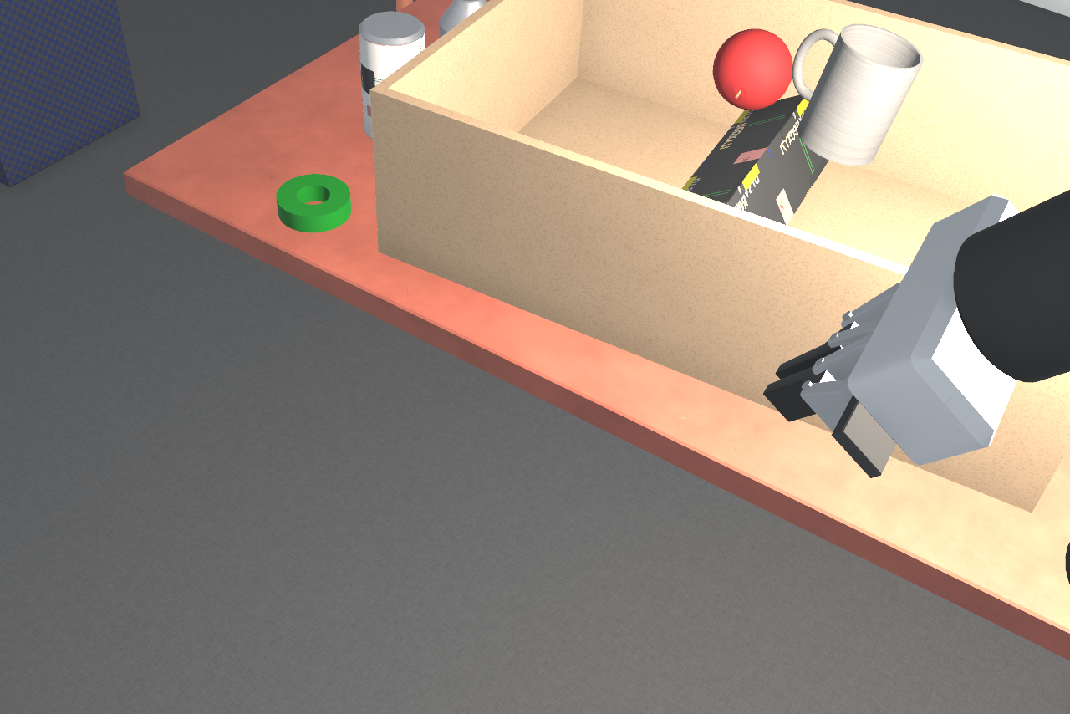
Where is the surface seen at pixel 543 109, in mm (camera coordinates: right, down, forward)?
(10, -273, 1238)

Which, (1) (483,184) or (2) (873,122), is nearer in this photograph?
(1) (483,184)

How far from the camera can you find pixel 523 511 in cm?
169.6

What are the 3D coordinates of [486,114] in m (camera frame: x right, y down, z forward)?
(-0.049, -0.242, 1.117)

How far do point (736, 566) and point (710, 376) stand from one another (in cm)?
78.1

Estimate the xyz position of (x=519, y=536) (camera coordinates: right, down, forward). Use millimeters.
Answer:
(-23, 266, 1662)

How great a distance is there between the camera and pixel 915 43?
108.2cm

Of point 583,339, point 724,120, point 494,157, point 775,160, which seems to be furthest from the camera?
point 724,120

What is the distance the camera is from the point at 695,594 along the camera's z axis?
5.263 feet

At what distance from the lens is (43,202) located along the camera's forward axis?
86.13 inches

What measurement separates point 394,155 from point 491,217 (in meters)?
0.10

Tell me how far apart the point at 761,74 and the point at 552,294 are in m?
0.32

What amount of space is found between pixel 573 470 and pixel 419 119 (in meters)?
0.93

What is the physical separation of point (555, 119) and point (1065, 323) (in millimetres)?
902

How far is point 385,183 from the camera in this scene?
38.78 inches

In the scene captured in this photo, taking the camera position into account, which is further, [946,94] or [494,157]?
[946,94]

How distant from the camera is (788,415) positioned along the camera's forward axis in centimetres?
50.4

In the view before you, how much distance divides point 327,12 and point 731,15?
1892mm

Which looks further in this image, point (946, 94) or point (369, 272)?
point (946, 94)

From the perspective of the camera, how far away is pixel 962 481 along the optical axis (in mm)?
871

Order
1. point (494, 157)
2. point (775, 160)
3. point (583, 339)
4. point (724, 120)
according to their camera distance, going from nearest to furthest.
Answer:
point (494, 157) → point (583, 339) → point (775, 160) → point (724, 120)

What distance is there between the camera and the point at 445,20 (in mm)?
1156

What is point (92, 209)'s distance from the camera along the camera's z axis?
218.1 cm
